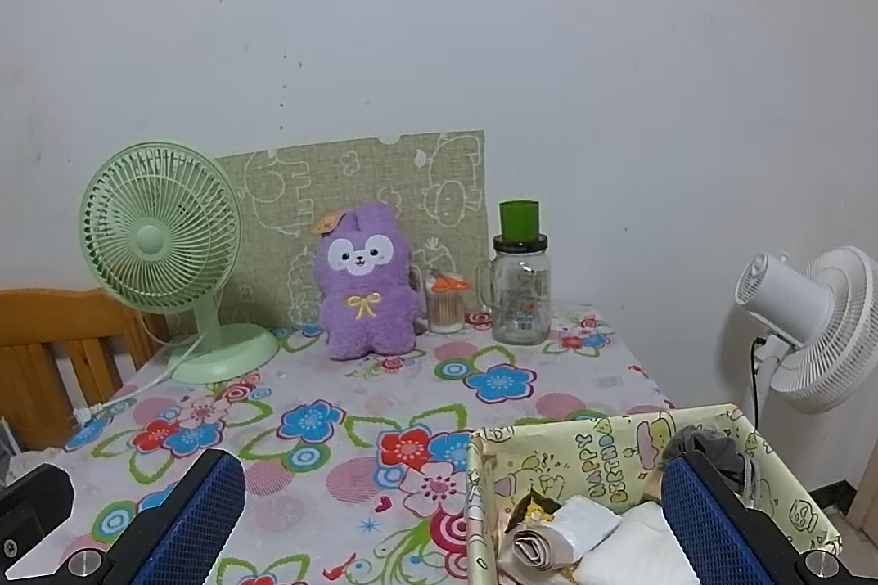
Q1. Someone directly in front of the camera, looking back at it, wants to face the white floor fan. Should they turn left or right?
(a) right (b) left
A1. (b)

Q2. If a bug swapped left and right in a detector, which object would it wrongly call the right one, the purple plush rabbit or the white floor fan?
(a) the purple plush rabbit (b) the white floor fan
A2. (a)

